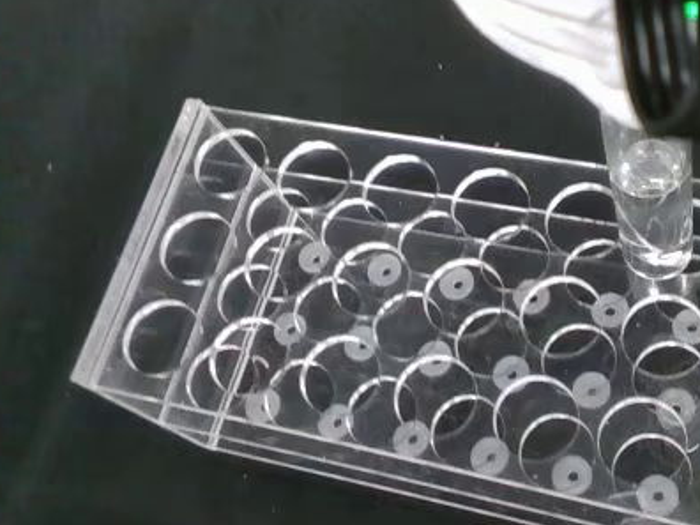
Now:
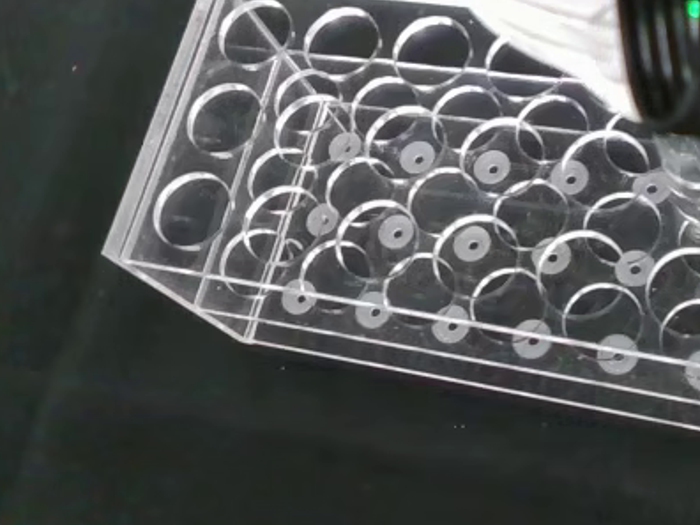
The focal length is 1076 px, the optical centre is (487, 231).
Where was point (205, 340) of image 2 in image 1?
[170, 445]
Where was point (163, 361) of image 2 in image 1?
[127, 466]
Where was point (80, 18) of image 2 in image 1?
[57, 115]
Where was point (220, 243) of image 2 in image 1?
[184, 363]
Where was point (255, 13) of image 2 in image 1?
[232, 138]
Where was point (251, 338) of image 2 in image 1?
[214, 446]
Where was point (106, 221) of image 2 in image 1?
[76, 322]
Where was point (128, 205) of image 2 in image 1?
[98, 333]
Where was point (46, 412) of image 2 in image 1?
[9, 514]
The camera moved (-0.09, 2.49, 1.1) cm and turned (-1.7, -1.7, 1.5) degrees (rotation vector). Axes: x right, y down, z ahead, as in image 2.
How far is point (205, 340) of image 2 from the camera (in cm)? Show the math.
Same point in image 1: (170, 445)
Lens distortion: small
Without the rotation = (170, 445) rotated by (1.7, 1.7, -1.5) degrees = (211, 418)
Parallax in y = 418 − 340 = 78 px
Pixels from centre = 418 − 231 = 187 px
Depth = (focal length × move down − pixels from centre × move ahead) ÷ parallax = (1076 × 2.49 − 187 × 1.1) ÷ 78 = (2679.24 − 205.7) ÷ 78 = 2473.54 ÷ 78 = 31.7 cm
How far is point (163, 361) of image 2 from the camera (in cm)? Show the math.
Same point in image 1: (127, 466)
Lens distortion: small
Without the rotation = (127, 466) rotated by (1.7, 1.7, -1.5) degrees = (170, 440)
Parallax in y = 440 − 361 = 79 px
Pixels from centre = 440 − 231 = 209 px
Depth = (focal length × move down − pixels from centre × move ahead) ÷ parallax = (1076 × 2.49 − 209 × 1.1) ÷ 79 = (2679.24 − 229.9) ÷ 79 = 2449.34 ÷ 79 = 31.0 cm
